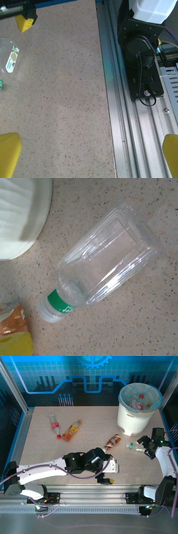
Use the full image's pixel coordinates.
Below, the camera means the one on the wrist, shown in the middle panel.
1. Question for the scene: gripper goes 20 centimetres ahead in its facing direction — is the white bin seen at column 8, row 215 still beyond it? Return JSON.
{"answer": false}
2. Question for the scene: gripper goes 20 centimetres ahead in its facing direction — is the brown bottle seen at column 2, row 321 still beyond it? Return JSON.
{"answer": false}
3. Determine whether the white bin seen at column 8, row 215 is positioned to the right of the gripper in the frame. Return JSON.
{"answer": false}
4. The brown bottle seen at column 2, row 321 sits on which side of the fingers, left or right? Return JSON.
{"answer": "left"}
